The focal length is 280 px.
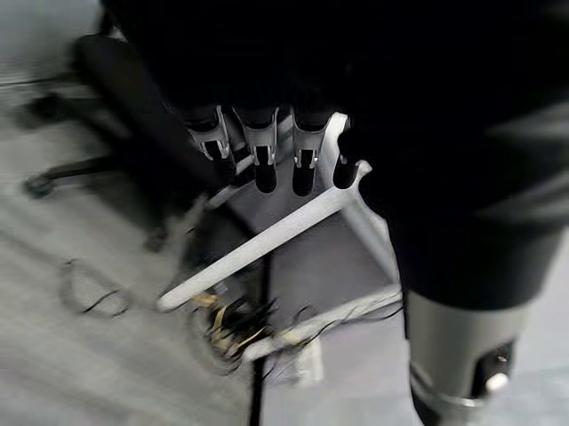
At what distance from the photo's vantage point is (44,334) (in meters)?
0.544

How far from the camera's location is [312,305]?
1.007 metres

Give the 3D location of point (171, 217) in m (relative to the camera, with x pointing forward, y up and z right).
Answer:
(1.015, 0.042, -0.438)

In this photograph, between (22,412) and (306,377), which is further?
(306,377)

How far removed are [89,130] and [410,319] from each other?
1141 mm

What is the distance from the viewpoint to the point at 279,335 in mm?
906

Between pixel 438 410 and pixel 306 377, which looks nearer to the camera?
pixel 438 410

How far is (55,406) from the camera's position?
19.89 inches

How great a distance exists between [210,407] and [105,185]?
71.7 centimetres

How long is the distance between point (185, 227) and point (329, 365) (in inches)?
27.17

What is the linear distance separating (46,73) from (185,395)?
1.053m

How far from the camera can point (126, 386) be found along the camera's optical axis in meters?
0.623

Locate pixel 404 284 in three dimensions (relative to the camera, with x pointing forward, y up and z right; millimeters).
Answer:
(84, -16, 34)

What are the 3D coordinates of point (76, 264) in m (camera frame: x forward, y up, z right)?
(0.662, -0.084, -0.510)

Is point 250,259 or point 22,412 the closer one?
point 22,412

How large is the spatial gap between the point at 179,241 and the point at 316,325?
1.809 feet

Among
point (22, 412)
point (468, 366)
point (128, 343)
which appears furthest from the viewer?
point (128, 343)

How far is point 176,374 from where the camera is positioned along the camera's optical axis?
2.405ft

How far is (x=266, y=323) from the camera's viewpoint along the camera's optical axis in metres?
0.994

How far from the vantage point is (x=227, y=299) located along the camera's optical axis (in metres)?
0.931

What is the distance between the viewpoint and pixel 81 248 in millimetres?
693

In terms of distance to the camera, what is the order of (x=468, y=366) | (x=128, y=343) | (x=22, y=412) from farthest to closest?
(x=128, y=343) → (x=22, y=412) → (x=468, y=366)
